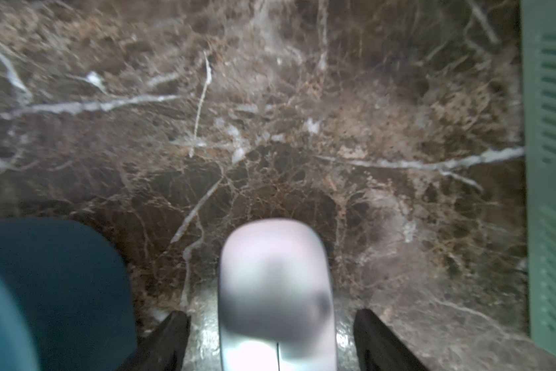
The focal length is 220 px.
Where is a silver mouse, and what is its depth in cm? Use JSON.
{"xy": [277, 307], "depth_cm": 10.4}
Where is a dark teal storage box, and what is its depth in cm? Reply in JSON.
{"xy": [38, 290], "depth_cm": 7.1}
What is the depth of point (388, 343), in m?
0.073
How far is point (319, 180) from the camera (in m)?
0.125
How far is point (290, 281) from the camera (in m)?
0.106
